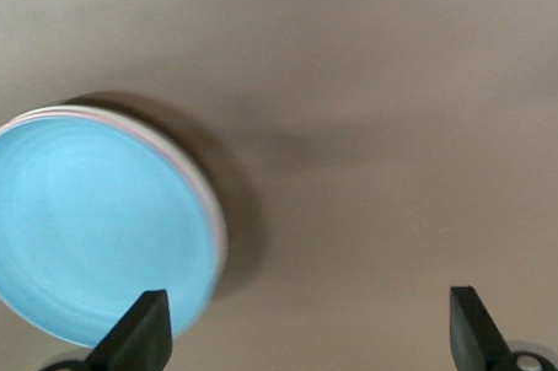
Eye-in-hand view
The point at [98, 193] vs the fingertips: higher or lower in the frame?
In the frame, the point at [98, 193] appears higher than the fingertips.
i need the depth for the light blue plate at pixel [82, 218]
Roughly 361 mm from the viewpoint.
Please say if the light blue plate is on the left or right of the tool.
It's left for the light blue plate.
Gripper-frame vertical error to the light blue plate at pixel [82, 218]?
The gripper should go 37 mm down.
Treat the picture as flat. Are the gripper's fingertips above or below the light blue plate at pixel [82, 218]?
The gripper's fingertips appear below the light blue plate at pixel [82, 218] in the picture.
